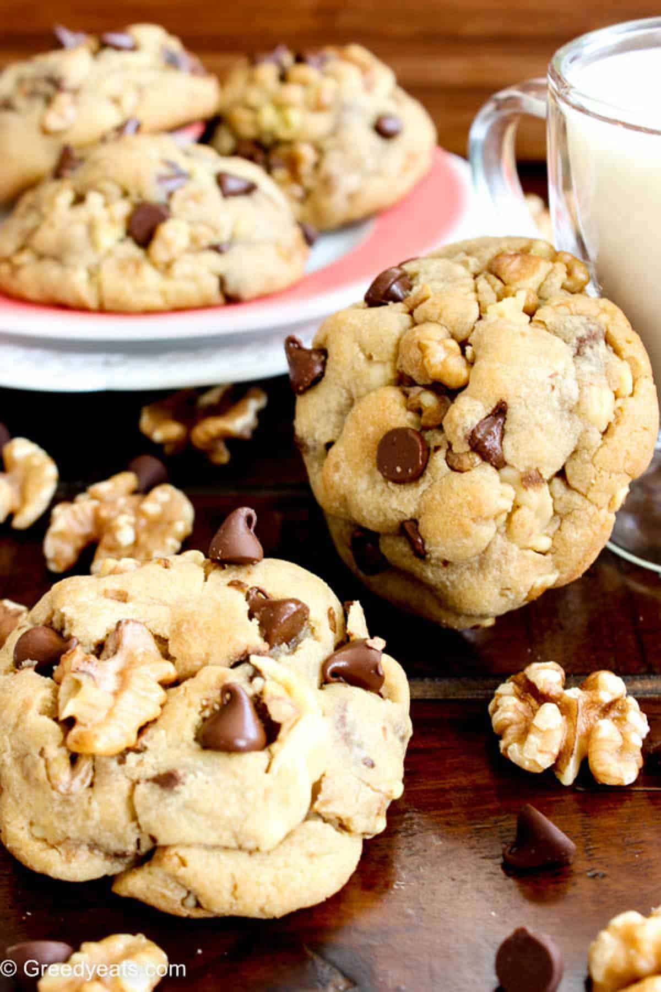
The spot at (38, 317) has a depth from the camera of 447 millimeters.
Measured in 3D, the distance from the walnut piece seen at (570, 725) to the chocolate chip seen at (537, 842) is 32 millimeters.
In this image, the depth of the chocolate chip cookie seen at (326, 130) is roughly 509 millimeters.
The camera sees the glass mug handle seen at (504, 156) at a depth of 459 millimeters.
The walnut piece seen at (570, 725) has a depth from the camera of 352 millimeters.
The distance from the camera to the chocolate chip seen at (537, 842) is 330 millimeters.
